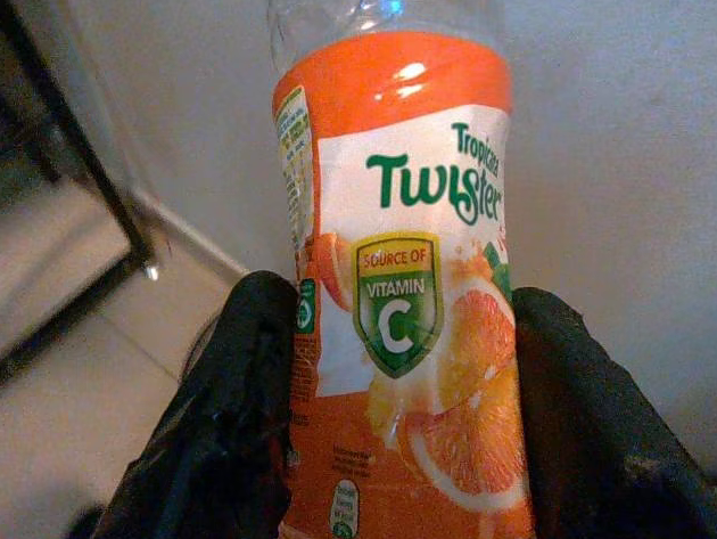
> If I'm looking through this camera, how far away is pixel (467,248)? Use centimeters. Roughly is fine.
7 cm
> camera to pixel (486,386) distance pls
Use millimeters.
71 mm
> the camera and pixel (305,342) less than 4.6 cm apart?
No
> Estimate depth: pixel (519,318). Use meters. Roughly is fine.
0.08 m
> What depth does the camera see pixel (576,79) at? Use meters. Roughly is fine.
0.22 m
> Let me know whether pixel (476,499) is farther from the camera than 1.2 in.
Yes
